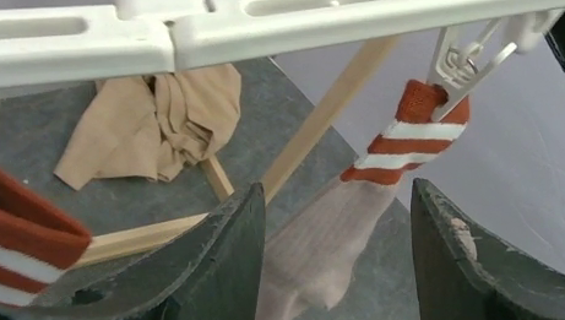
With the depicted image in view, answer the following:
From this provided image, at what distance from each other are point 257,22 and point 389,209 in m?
0.826

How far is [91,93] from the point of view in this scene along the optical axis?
766mm

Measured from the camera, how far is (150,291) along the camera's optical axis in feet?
0.255

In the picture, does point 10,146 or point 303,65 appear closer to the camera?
point 10,146

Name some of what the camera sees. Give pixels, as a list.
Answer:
- striped sock (414, 139)
- hanger (367, 28)

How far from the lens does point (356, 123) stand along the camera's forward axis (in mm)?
1012

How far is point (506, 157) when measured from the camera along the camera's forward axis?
0.853 meters

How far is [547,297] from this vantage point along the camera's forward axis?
0.217 ft

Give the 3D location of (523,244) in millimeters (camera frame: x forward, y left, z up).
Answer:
(876, -414, -146)

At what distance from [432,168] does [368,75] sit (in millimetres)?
445

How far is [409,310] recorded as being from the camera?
0.796 m

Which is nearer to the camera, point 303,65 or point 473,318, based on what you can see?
point 473,318

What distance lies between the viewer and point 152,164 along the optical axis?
70.9 centimetres

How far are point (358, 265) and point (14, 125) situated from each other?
499mm

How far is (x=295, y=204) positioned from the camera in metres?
0.825

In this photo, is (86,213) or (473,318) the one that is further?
(86,213)

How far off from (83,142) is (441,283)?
2.118 ft

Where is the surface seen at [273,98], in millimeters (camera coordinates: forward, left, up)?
(977, 13, 113)
